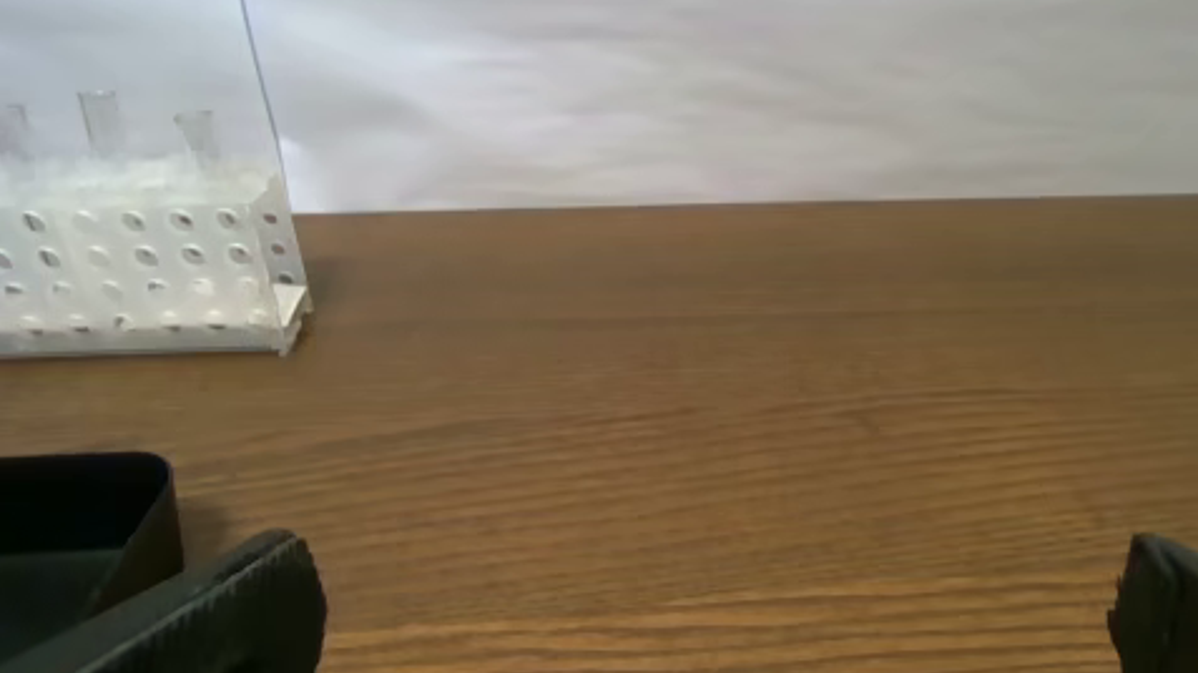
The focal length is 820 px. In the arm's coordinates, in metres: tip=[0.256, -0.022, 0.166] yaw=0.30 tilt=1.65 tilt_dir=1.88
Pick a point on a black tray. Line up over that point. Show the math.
Black tray: pixel (46, 531)
Spot straight below the gripper: below the image
Gap right in the image ~ -0.263 m
Gap up in the image ~ 0.142 m
Image right, in the arm's axes = (cos(yaw), sin(yaw)) = (cos(0.30), sin(0.30)) = (0.955, 0.296)
Image up, in the arm's axes = (-sin(yaw), cos(yaw)) = (-0.296, 0.955)
Move = gap right * image right + gap up * image up = -0.263 * (0.955, 0.296) + 0.142 * (-0.296, 0.955) = (-0.293, 0.058) m
Goal = tip + move = (0.256, -0.022) + (-0.293, 0.058) = (-0.037, 0.036) m
Length of the move = sqrt((-0.293)**2 + 0.058**2) = 0.299 m
Lined up before the move (within 0.02 m)? 0.299 >= 0.02, so no
